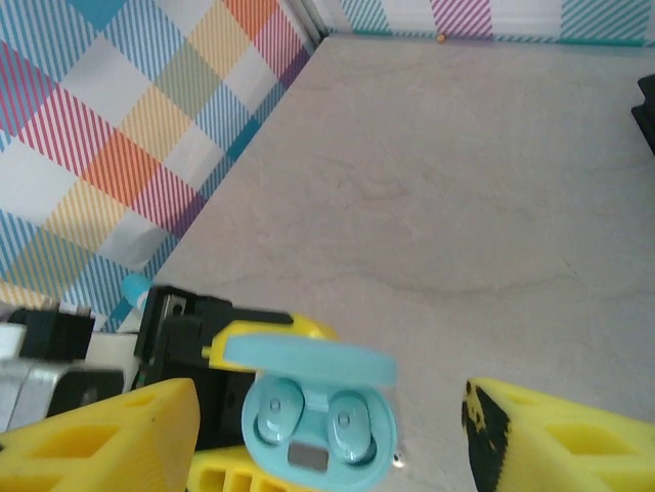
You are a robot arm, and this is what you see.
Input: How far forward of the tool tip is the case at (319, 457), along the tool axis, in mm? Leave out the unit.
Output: 26
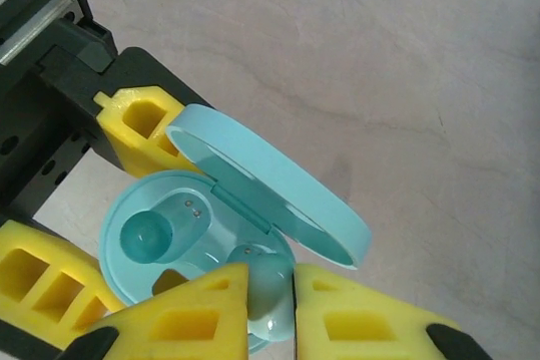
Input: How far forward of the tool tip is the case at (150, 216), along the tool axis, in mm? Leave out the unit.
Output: 20
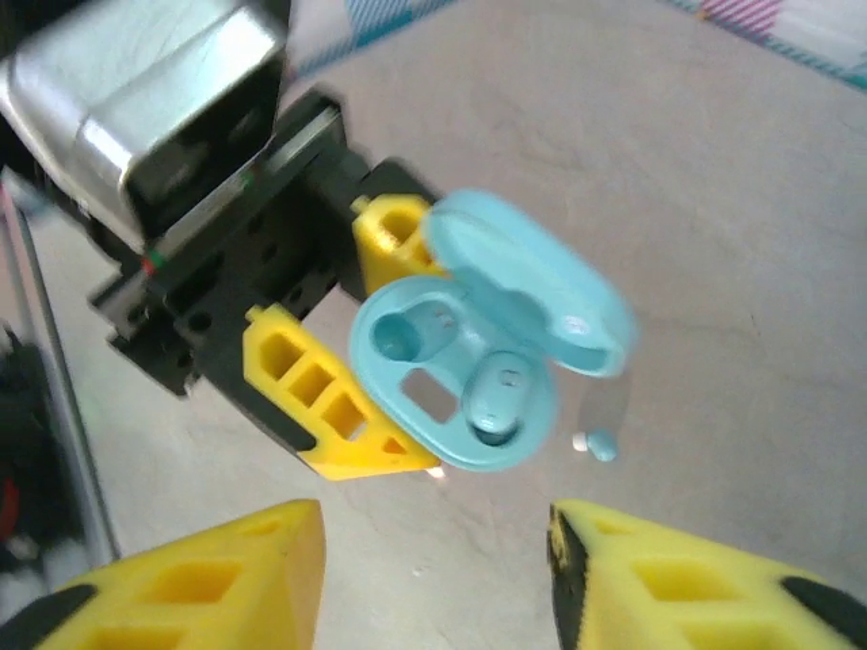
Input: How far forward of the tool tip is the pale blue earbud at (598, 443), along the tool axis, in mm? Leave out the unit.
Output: 203
